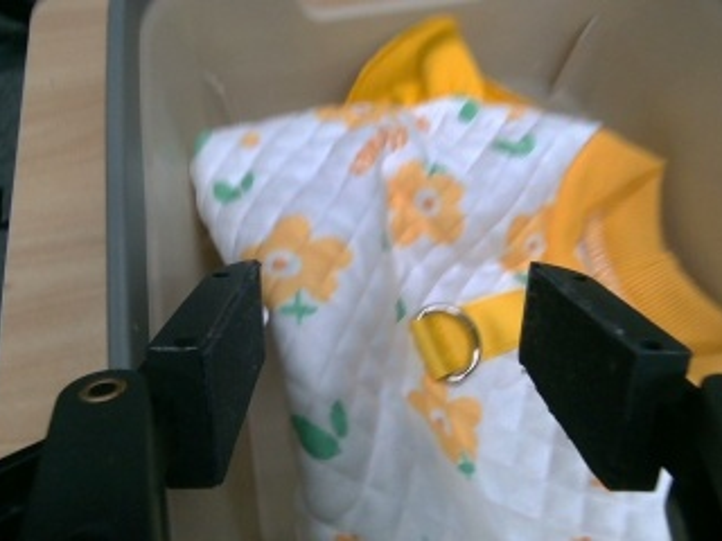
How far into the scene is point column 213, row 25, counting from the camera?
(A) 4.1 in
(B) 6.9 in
(B) 6.9 in
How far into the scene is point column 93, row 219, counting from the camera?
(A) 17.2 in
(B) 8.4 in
(B) 8.4 in
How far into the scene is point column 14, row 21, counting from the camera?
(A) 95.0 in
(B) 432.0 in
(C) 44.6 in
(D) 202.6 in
(C) 44.6 in
